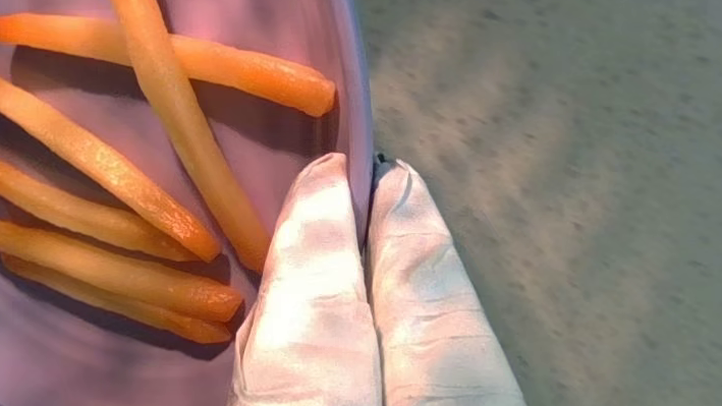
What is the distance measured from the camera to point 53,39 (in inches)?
6.00

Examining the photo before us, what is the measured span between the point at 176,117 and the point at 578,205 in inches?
5.93

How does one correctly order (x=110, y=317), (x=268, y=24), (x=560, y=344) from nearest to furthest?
(x=268, y=24) → (x=110, y=317) → (x=560, y=344)

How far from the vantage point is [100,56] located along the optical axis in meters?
0.150

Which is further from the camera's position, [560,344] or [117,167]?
[560,344]

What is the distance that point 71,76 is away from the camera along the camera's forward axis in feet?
0.548

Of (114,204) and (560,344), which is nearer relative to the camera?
(114,204)

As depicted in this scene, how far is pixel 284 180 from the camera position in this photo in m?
0.144

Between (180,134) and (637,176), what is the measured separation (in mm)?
153

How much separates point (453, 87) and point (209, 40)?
11.5 cm

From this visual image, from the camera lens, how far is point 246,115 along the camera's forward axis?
14.3 cm

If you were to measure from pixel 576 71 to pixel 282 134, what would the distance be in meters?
0.118

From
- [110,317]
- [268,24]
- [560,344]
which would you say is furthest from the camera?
[560,344]

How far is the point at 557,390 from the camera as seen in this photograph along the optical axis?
256 mm

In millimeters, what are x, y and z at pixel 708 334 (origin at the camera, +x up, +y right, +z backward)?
(-44, 116, -231)

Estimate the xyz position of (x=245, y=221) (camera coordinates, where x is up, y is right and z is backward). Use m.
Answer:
(-0.004, -0.025, -0.143)

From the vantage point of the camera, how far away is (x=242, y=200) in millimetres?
142

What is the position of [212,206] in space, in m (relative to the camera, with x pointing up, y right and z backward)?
(-0.001, -0.032, -0.142)

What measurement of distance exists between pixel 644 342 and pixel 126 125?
18.8 centimetres

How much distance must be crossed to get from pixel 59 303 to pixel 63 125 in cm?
6.1

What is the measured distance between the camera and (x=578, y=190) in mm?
233

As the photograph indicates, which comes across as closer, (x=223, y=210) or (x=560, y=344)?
(x=223, y=210)

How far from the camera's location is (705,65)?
202mm
